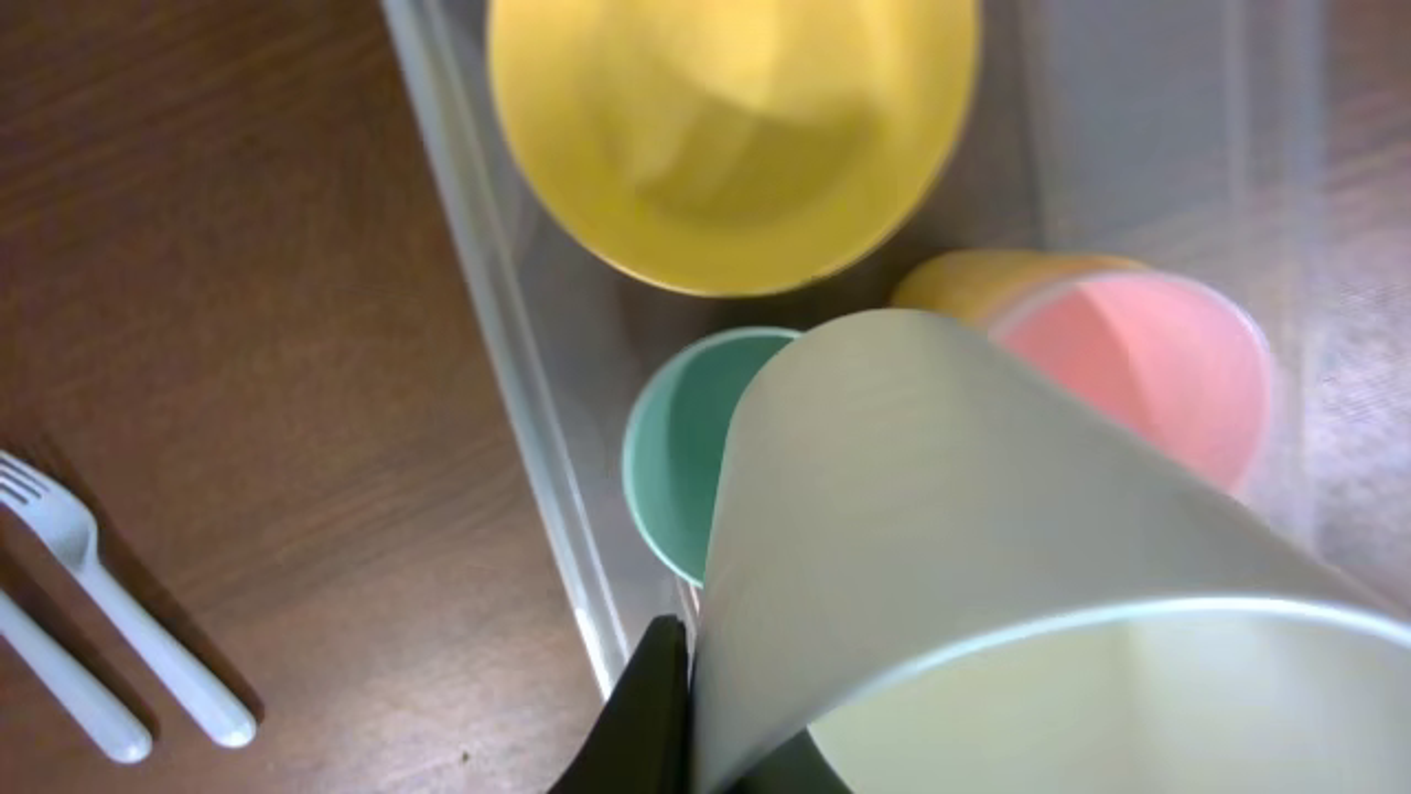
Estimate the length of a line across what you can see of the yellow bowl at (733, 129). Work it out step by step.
Real span ~ 11.2 cm
Edges: (510, 147), (953, 147)
Apparent span = 953 - 510 = 443 px
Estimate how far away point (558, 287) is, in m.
0.267
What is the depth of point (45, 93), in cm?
25.5
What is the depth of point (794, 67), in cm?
22.2
